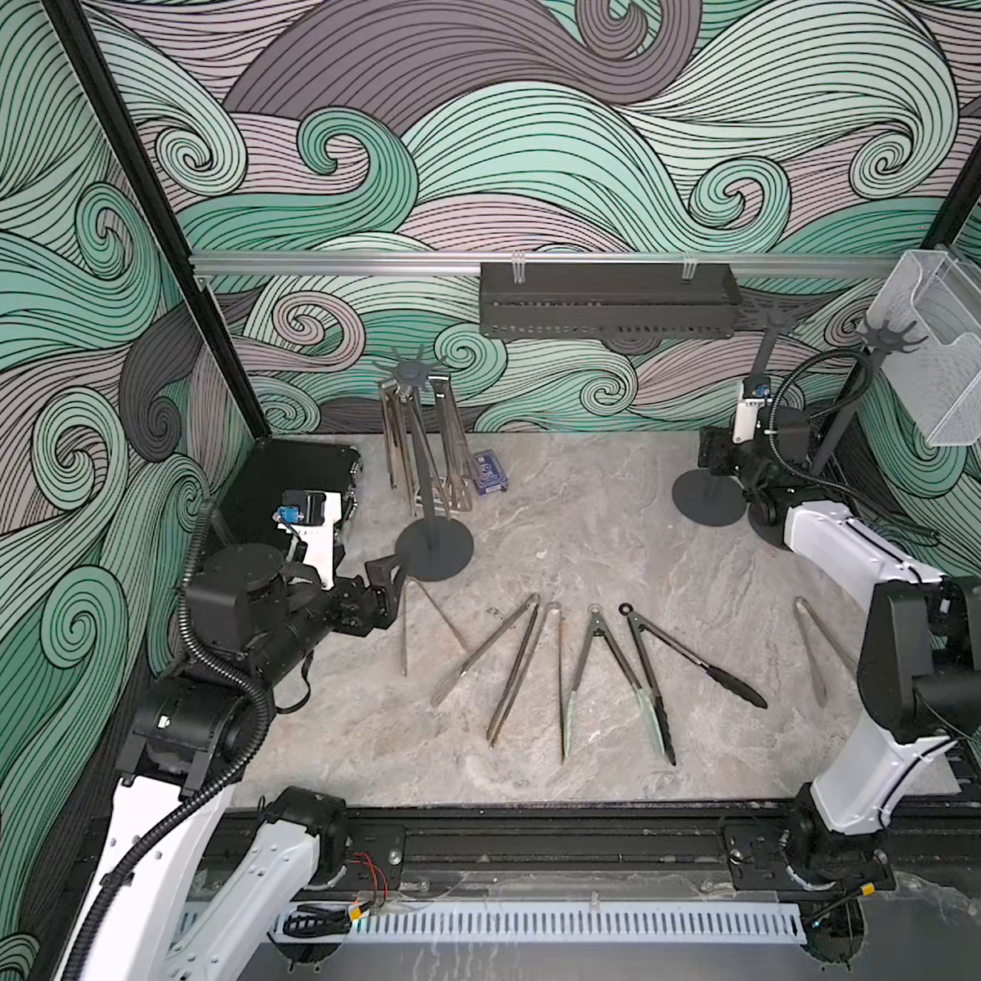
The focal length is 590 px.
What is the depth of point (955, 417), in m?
0.784
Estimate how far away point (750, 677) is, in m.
0.906
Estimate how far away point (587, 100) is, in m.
0.806
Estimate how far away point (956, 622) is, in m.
0.527
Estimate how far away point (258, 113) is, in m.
0.819
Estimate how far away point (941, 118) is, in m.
0.821
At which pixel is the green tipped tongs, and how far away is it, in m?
(597, 629), 0.949 m
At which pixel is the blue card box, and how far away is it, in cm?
(490, 477), 114.4 cm
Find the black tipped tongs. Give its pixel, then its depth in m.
(642, 629), 0.952 m
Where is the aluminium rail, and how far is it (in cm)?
(750, 262), 96.5 cm
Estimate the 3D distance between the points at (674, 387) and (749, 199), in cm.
38.0
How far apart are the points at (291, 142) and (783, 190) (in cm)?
72.7
